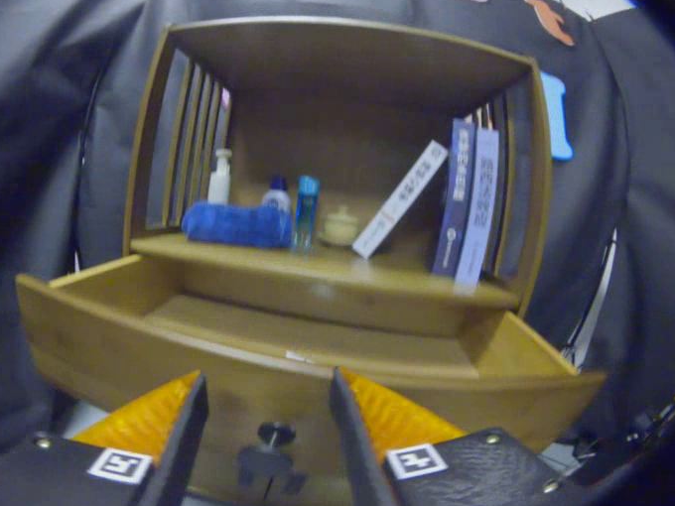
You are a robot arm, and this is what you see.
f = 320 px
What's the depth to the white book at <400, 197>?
about 52.8 cm
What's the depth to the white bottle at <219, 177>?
about 61.6 cm
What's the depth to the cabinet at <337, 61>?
about 46.9 cm
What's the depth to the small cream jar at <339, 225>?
about 60.9 cm
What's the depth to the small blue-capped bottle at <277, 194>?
about 65.7 cm
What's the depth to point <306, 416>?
about 17.4 cm
